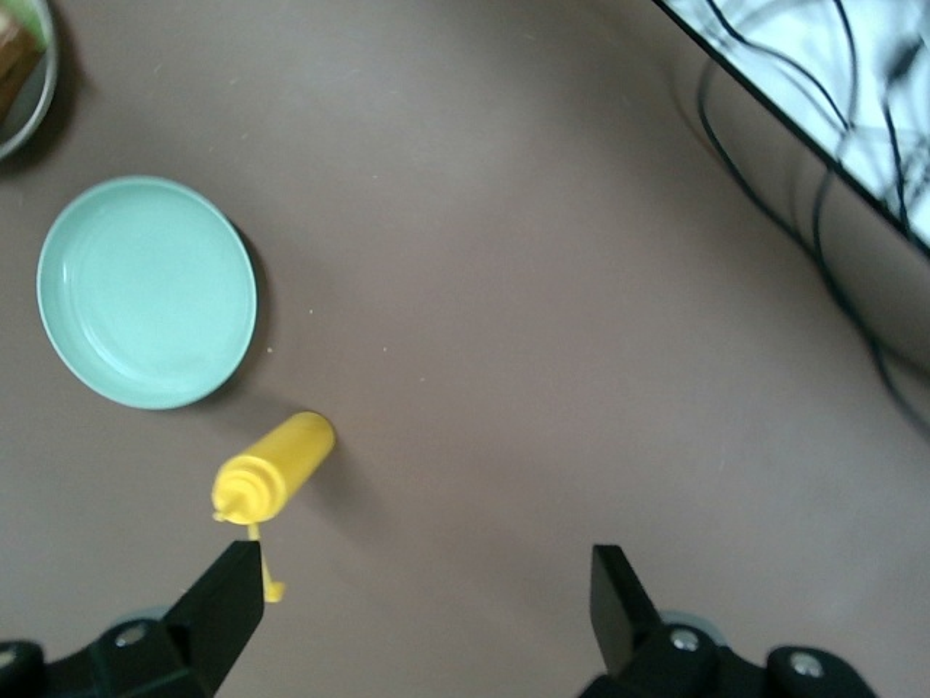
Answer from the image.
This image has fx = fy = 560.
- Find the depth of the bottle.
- approx. 392 millimetres
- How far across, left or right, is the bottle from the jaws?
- 121 millimetres to the left
